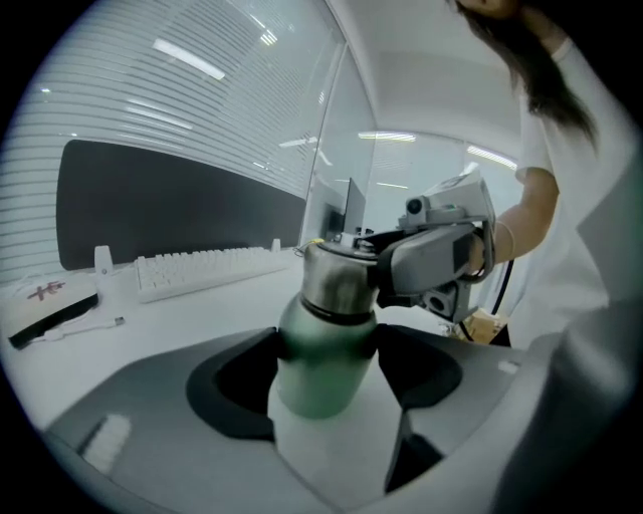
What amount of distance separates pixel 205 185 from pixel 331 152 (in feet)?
2.538

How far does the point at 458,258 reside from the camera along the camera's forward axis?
74mm

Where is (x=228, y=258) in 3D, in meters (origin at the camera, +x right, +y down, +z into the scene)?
(-0.230, 0.008, 0.332)

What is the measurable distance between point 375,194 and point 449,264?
1.924 m

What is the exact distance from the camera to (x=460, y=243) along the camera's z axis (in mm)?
74

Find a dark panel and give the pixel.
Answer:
[170,200]

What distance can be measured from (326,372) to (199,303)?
215mm

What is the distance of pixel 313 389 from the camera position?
0.086m

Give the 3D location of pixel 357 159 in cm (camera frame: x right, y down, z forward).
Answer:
(31.0, -88.4, 123.4)

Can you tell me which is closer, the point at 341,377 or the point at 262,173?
the point at 341,377

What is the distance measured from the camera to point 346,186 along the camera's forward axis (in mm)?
1158

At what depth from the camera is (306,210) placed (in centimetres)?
75.3

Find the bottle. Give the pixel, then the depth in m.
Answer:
[318,386], 0.084 m

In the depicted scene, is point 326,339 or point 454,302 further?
point 454,302

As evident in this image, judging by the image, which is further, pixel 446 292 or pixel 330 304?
pixel 446 292

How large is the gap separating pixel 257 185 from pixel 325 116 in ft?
2.038

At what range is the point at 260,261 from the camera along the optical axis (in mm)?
378

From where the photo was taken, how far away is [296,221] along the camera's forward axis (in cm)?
66.9

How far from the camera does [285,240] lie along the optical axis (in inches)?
25.12
